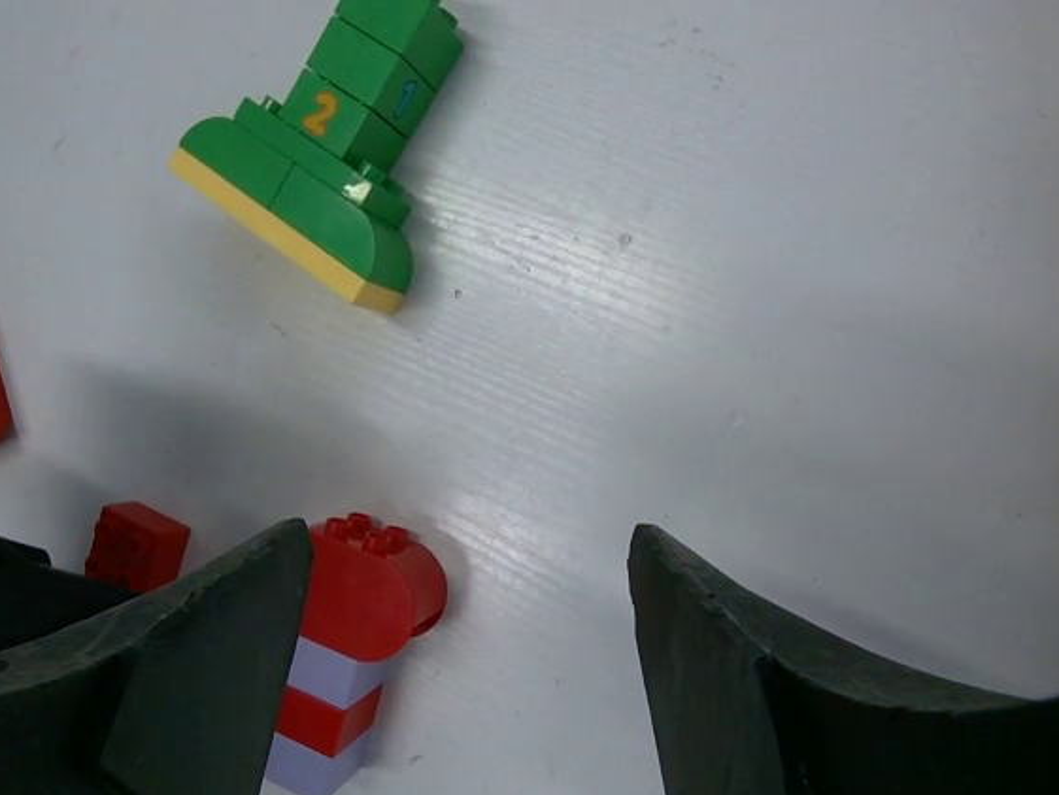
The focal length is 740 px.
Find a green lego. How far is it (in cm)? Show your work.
Position in the image: (353, 61)
Opposite edges: (322, 39), (425, 112)
Apparent size = √((425 − 322)² + (112 − 39)²) = 126 px
Real size ≈ 4.2 cm
Distance from the camera = focal length × real size / apparent size = 740 × 4.2 / 126 = 24.7 cm
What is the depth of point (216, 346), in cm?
30.7
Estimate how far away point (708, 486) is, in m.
0.250
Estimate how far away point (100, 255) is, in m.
0.322
